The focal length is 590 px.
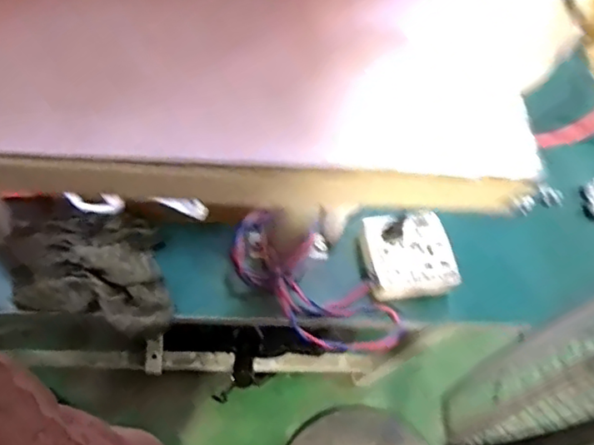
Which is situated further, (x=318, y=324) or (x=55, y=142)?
(x=318, y=324)

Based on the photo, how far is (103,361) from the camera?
1.132 m

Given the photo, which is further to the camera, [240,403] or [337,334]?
[240,403]

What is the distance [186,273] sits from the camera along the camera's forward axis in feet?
2.185

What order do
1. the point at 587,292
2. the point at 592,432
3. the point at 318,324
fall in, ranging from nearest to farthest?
the point at 592,432 < the point at 318,324 < the point at 587,292

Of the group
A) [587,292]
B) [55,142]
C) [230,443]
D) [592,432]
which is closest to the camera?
[55,142]

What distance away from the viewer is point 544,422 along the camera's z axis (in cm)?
59.4

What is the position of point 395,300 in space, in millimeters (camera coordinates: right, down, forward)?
(106, 87, 678)

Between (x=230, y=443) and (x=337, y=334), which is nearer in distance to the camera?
(x=337, y=334)

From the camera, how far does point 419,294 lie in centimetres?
67.4

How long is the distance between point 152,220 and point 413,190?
513 mm

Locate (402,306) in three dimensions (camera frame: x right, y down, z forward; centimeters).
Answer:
(11.7, 9.5, 69.6)

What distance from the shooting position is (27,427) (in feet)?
0.791

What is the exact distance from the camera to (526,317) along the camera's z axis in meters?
0.791

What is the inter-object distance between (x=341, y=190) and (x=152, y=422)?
1110 mm

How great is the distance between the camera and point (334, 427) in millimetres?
1259

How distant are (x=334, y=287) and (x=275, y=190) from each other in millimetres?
501

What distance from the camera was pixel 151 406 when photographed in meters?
1.172

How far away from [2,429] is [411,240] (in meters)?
0.511

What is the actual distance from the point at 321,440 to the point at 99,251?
2.685 ft

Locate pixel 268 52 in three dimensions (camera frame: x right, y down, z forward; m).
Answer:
(-0.010, -0.055, 0.191)

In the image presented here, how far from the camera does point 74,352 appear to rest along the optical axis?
1095mm
